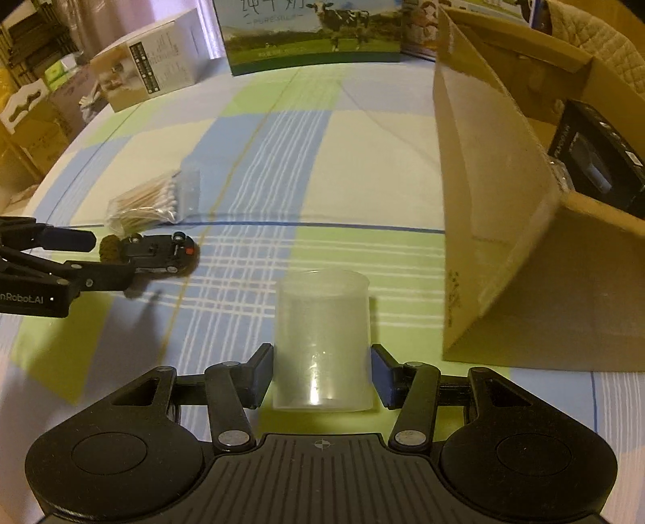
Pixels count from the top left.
* **depth offset point (126, 309) relative to point (323, 329):** 6.7 centimetres
* **more distant: point (442, 248) or point (460, 186):** point (442, 248)
* **camera-to-point (411, 135) distance:** 27.5 centimetres
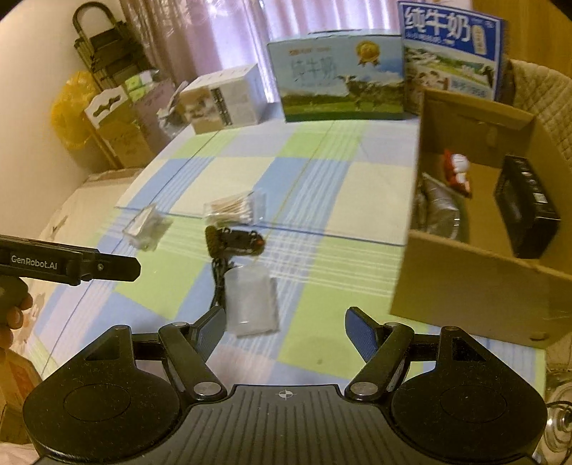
* **depth offset point (70, 177) relative to point (232, 105):** 73.4 centimetres
* **more distant: point (238, 91) or point (231, 280):** point (238, 91)
* **camera-to-point (303, 142) distance:** 51.5 centimetres
